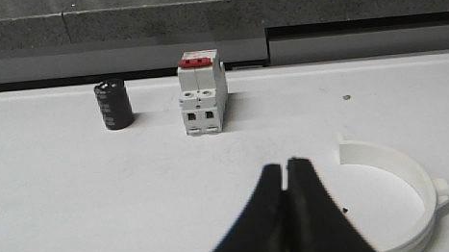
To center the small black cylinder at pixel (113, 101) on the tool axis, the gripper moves 175 mm to the left and 128 mm down.
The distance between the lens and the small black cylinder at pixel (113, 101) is 479 mm.
